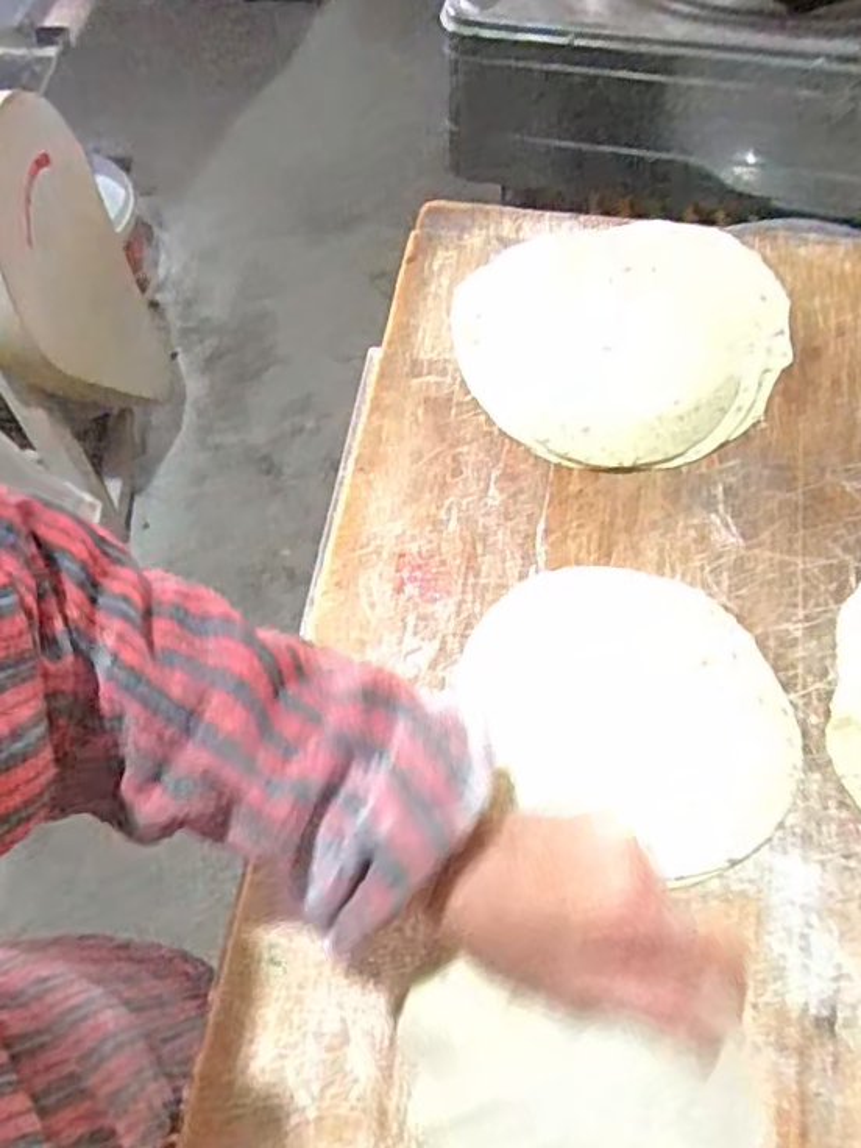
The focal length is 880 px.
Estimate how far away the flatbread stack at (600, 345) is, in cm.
52.8
